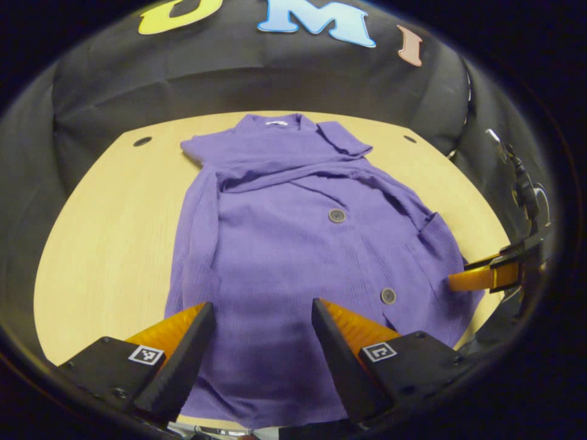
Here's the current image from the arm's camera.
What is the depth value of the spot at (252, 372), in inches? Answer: 4.7 inches
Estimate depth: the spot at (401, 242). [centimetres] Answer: 24.8 centimetres
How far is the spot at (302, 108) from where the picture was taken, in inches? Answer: 23.4 inches
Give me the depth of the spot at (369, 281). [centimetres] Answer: 20.5 centimetres
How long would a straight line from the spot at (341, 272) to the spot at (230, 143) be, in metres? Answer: 0.316 metres
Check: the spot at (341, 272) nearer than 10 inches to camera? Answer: yep
